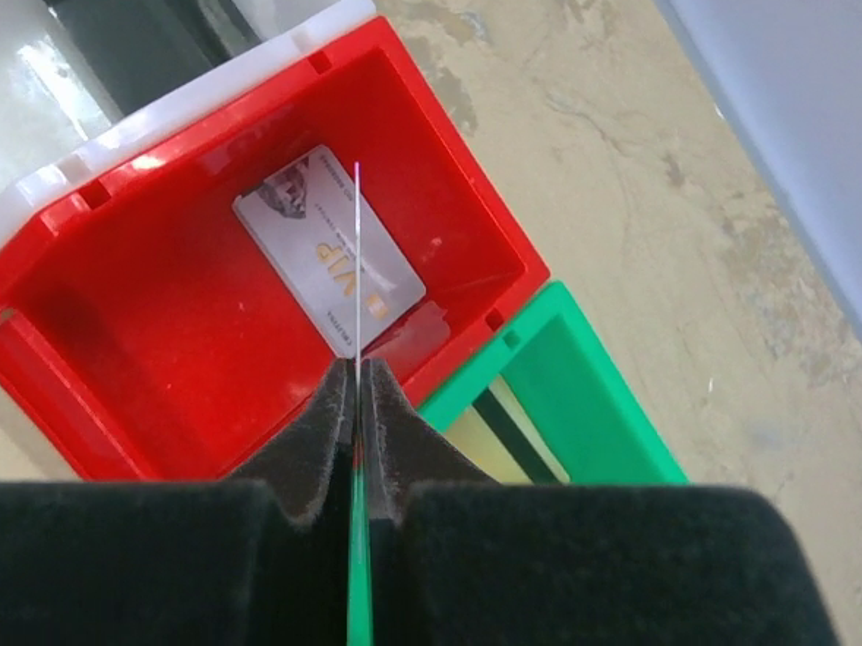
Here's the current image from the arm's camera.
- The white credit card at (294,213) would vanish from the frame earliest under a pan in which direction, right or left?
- Right.
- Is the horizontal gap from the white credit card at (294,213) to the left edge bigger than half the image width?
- No.
